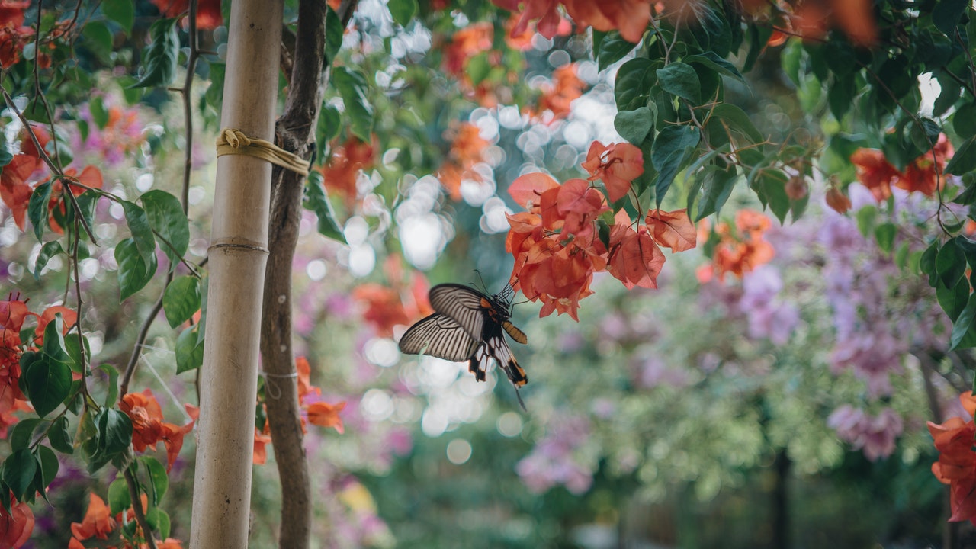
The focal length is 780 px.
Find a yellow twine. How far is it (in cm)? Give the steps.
Pixel: (258, 150)
Opposite edges: (216, 137), (307, 166)
Span in pixels = sqrt((307 - 216)^2 + (166 - 137)^2) = 96 px
Actual span: about 5.9 cm
Depth = focal length * actual span / span in pixels = 780 * 5.9 / 96 = 47.9 cm
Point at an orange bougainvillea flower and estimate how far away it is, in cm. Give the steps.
Pixel: (912, 174)
Opposite edges: (857, 174), (945, 166)
Span in pixels = sqrt((945 - 857)^2 + (174 - 166)^2) = 88 px
Actual span: about 8.1 cm
Depth = focal length * actual span / span in pixels = 780 * 8.1 / 88 = 71.8 cm
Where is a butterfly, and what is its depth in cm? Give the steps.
Pixel: (469, 331)
Opposite edges: (422, 319), (524, 370)
Span in pixels = sqrt((524 - 422)^2 + (370 - 319)^2) = 114 px
Actual span: about 7.7 cm
Depth = focal length * actual span / span in pixels = 780 * 7.7 / 114 = 52.7 cm
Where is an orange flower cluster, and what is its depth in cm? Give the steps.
Pixel: (576, 233)
Opposite edges: (513, 255), (683, 210)
Span in pixels = sqrt((683 - 513)^2 + (255 - 210)^2) = 176 px
Actual span: about 9.8 cm
Depth = focal length * actual span / span in pixels = 780 * 9.8 / 176 = 43.4 cm
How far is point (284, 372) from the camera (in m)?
0.561
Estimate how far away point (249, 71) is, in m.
0.479
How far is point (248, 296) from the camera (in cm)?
47.1
